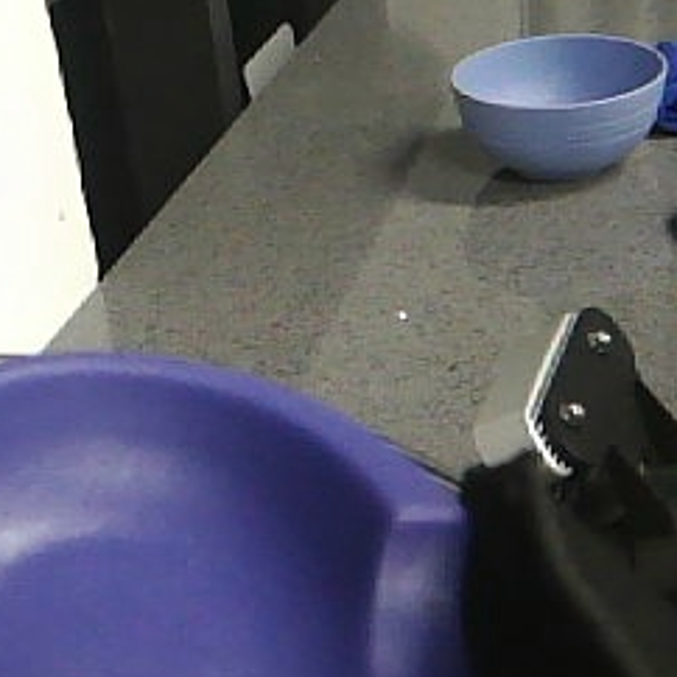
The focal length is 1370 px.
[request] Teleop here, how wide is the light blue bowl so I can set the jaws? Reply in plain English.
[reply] Best guess: 12.8 cm.
